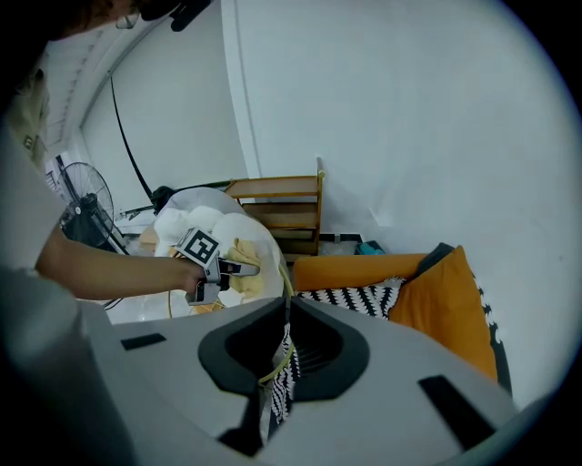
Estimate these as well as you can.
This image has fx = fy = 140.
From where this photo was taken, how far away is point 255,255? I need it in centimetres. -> The depth is 35.0 centimetres.
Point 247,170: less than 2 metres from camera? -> yes
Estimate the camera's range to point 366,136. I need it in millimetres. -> Maybe 758 millimetres.
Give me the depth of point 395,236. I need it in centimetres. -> The depth is 87.5 centimetres.
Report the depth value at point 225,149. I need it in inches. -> Estimated at 42.8 inches.
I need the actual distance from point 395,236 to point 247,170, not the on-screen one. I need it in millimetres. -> approx 1227 millimetres
